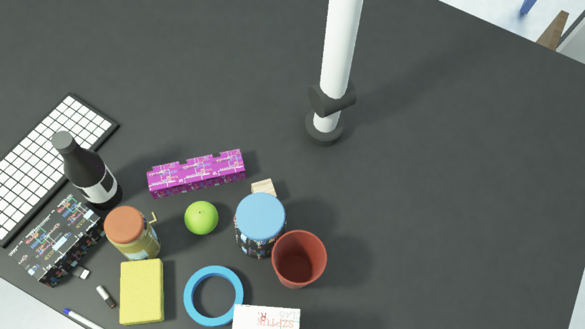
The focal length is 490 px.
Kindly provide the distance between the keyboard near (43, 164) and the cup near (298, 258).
510 mm.

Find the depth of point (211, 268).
855 mm.

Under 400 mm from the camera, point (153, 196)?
Nope.

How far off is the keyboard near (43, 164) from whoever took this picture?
921 mm.

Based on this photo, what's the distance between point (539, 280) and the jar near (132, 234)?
730 mm.

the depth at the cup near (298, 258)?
893 mm.

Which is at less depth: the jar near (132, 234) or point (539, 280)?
The jar near (132, 234).

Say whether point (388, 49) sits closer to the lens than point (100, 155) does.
Nope.

